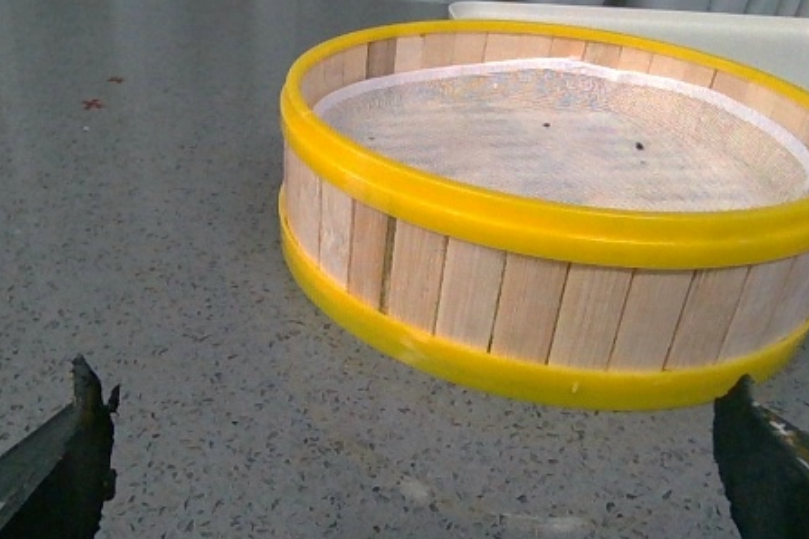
**Question:** depth of the steamer basket @ (513, 293)
(Unit: cm)
**Answer:** approximately 20.6 centimeters

**Question:** how far sideways is the steamer basket @ (513, 293) from the tool tip
(Unit: cm)
**Answer:** 4.0 centimeters to the right

